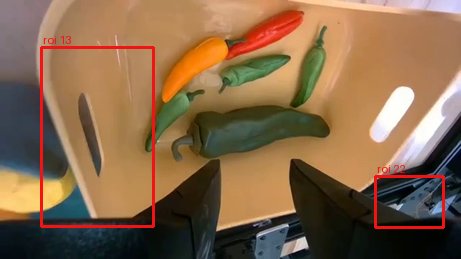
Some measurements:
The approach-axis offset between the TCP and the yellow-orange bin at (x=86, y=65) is 0.8cm.
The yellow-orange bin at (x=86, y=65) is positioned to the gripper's left.
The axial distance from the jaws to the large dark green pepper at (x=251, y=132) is 7.1cm.
